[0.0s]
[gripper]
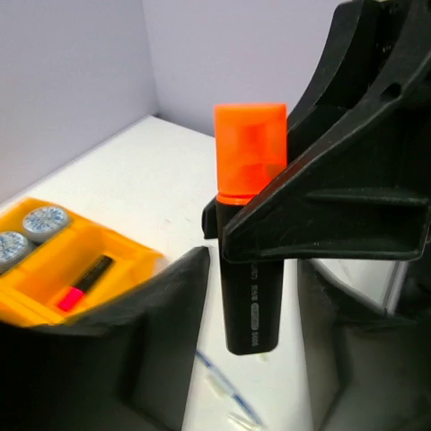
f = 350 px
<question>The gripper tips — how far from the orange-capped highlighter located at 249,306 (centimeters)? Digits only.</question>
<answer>2.0</answer>
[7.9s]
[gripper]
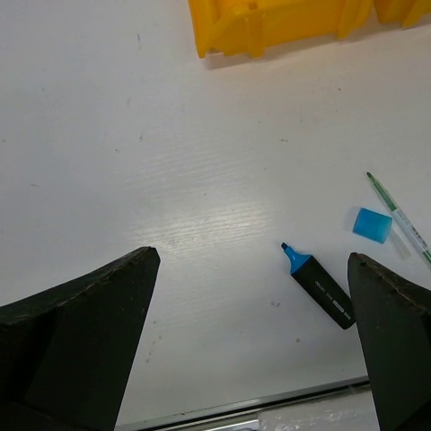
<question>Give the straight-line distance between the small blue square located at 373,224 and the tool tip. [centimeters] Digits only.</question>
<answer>21.4</answer>
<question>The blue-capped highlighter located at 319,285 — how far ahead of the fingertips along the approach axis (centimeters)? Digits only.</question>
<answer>7.8</answer>
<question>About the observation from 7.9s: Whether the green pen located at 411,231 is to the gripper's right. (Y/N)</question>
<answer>Y</answer>
